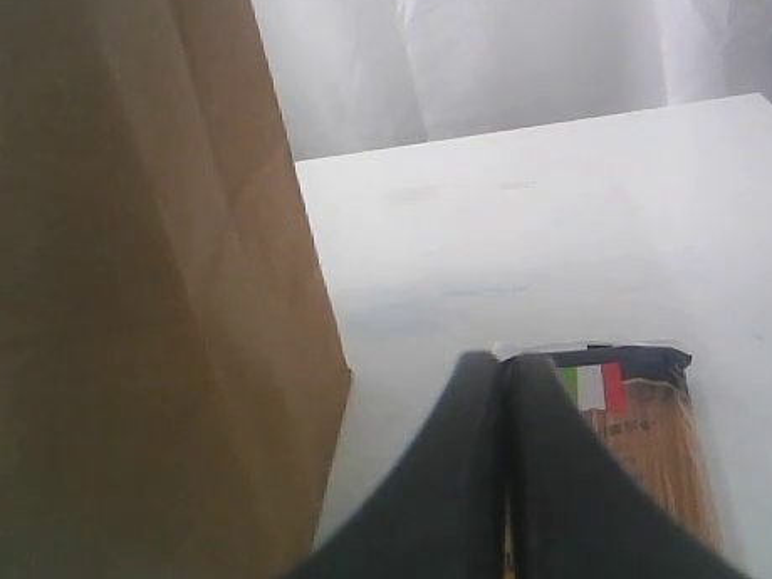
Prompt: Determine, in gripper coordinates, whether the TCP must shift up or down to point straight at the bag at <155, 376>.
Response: down

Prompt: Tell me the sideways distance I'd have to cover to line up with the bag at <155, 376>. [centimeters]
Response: 10.8 centimeters to the left

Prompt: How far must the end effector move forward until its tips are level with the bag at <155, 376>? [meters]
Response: 0.129 meters

